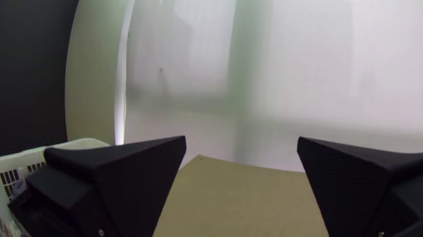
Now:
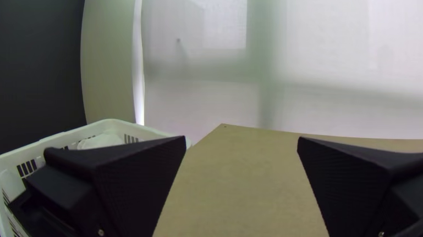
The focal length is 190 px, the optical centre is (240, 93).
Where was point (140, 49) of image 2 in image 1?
[124, 72]
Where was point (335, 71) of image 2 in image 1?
[312, 110]
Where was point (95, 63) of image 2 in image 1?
[79, 78]
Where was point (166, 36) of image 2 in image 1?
[150, 63]
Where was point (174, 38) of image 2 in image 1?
[157, 66]
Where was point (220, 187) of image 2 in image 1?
[193, 220]
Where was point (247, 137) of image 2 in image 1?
[222, 172]
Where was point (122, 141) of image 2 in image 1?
hidden
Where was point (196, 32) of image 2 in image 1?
[179, 63]
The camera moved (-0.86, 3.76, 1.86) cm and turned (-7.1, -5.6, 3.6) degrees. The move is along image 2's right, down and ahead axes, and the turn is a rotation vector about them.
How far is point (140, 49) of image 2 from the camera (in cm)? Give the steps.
Match in image 1: (124, 72)
Lens distortion: too large to triangulate
Estimated depth ~ 72.2 cm
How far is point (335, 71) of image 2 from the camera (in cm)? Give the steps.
Match in image 1: (312, 110)
Lens distortion: too large to triangulate
Estimated depth ~ 53.7 cm
